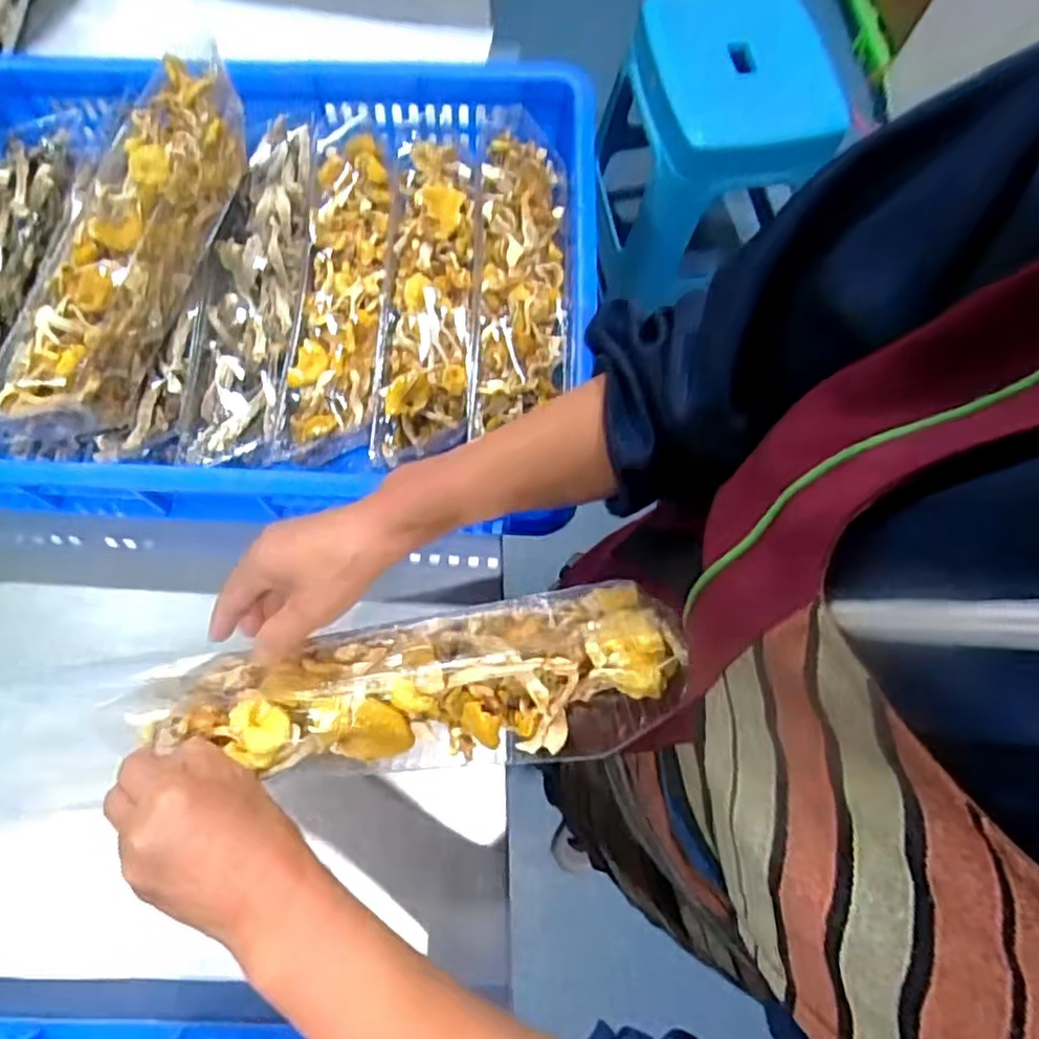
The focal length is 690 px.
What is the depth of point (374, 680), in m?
0.36
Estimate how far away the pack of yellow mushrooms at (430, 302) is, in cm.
59.0
